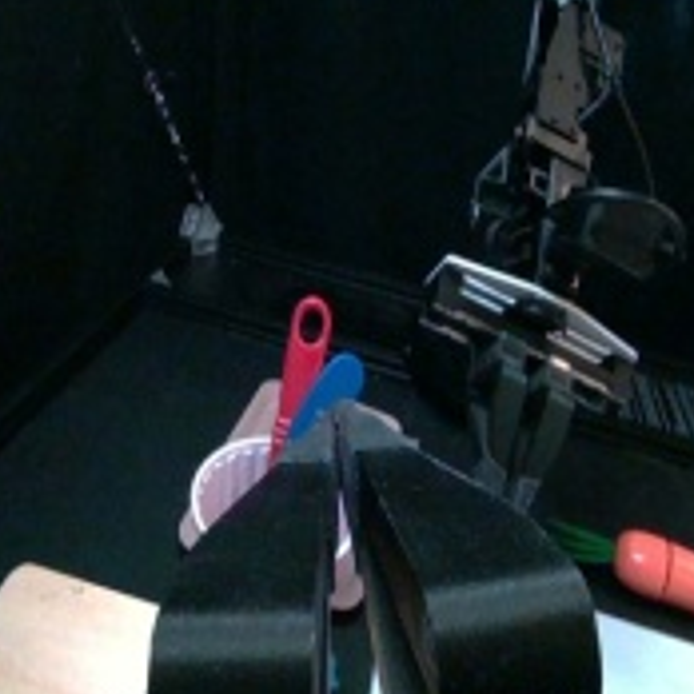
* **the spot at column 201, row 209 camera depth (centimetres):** 88.3
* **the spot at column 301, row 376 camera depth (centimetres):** 39.7
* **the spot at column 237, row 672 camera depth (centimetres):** 7.0
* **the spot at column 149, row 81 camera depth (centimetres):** 72.2
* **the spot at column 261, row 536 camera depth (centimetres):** 8.8
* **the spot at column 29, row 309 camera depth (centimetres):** 58.3
